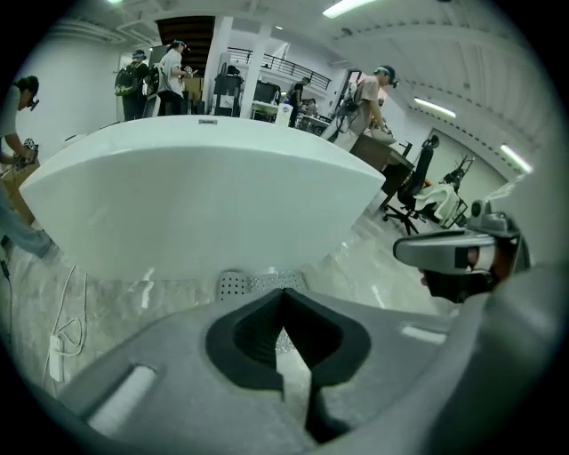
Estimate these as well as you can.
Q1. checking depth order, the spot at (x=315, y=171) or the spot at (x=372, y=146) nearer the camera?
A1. The spot at (x=315, y=171).

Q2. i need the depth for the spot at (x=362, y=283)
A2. 74.5 centimeters.

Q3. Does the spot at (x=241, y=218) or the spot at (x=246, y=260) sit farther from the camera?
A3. The spot at (x=246, y=260).

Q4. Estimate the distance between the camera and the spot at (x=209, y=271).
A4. 51.1 centimeters.

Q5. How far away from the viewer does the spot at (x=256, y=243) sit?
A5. 45.8 centimeters.

